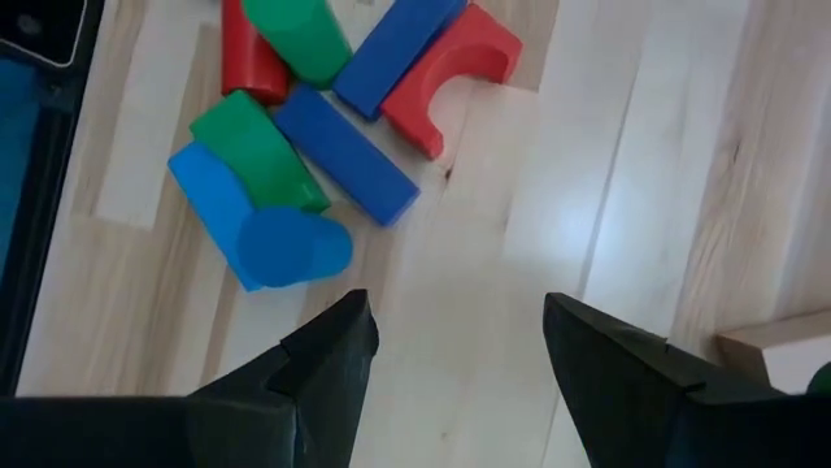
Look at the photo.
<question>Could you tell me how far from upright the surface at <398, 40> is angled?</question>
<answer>89 deg</answer>
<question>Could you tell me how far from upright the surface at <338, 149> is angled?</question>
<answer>90 deg</answer>
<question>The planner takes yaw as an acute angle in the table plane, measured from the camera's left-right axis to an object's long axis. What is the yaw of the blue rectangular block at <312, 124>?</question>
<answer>44 deg</answer>
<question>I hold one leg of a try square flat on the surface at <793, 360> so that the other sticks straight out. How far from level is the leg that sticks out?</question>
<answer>88 deg</answer>
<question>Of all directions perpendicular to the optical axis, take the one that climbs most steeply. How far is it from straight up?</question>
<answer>85 deg</answer>
